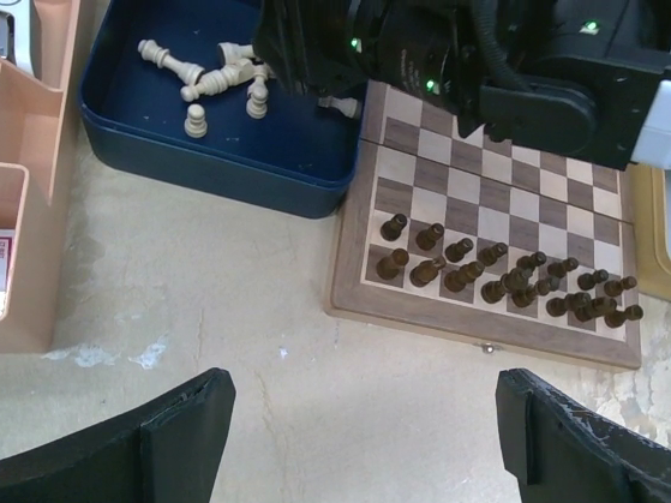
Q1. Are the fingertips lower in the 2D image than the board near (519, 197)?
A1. Yes.

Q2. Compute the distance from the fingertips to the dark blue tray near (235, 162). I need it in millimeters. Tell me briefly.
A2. Roughly 249 millimeters.

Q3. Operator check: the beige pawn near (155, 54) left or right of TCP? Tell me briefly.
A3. From what I can see, left.

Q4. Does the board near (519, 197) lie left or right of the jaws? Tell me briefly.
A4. Easy: right.

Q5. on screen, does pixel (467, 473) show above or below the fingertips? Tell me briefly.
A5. Pixel (467, 473) appears below the fingertips in the photo.

